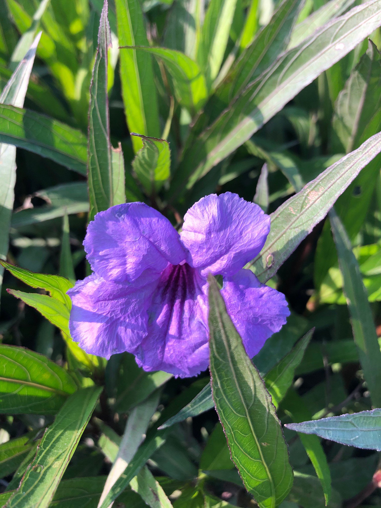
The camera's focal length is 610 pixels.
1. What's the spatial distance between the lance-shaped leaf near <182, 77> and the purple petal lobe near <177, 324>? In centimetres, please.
Just about 7.5 centimetres.
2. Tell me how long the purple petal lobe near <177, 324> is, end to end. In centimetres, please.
Estimated 2.5 centimetres.
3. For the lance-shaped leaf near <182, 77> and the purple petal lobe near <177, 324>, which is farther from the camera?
The lance-shaped leaf, I'd say.
